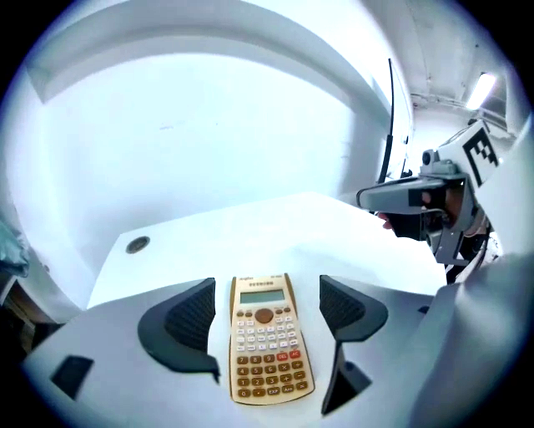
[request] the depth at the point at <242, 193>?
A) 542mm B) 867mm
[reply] A) 542mm
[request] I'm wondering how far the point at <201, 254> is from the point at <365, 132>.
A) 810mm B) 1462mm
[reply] B) 1462mm
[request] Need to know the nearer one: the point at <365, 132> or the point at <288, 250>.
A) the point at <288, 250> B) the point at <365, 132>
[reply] A) the point at <288, 250>
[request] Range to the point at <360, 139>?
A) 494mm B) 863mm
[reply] B) 863mm
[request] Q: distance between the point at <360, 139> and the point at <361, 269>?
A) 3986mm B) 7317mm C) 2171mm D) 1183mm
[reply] D) 1183mm
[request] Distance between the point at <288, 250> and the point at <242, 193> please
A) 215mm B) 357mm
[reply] B) 357mm
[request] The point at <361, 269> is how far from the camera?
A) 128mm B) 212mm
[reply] B) 212mm
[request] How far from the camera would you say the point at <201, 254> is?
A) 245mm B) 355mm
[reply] A) 245mm
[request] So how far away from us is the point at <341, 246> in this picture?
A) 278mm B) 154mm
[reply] A) 278mm
